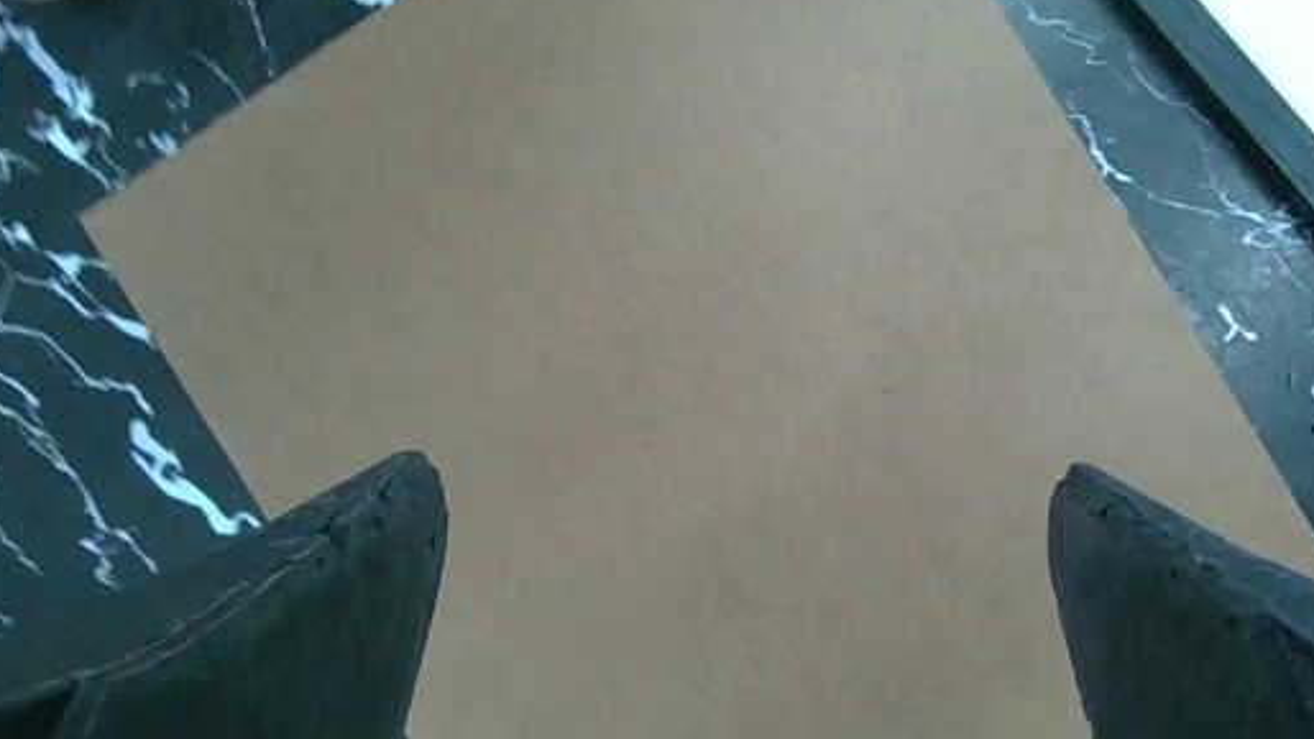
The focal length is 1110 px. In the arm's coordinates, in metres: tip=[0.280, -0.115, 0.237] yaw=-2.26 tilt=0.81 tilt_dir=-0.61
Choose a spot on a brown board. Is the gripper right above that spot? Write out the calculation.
Brown board: pixel (717, 231)
Where the gripper would land: (801, 349)
Gap right in the image ≈ -0.028 m
Gap up in the image ≈ 0.039 m
Image right, in the arm's axes = (cos(yaw), sin(yaw)) = (cos(-2.26), sin(-2.26)) = (-0.636, -0.772)
Image up, in the arm's axes = (-sin(yaw), cos(yaw)) = (0.772, -0.636)
Move = gap right × image right + gap up × image up = -0.028 × (-0.636, -0.772) + 0.039 × (0.772, -0.636) = (0.048, -0.003) m
Goal = tip + move = (0.280, -0.115) + (0.048, -0.003) = (0.328, -0.118) m
Distance to move = √(0.048² + (-0.003)²) = 0.048 m
Lined up (within 0.02 m)? 0.048 ≥ 0.02, so no
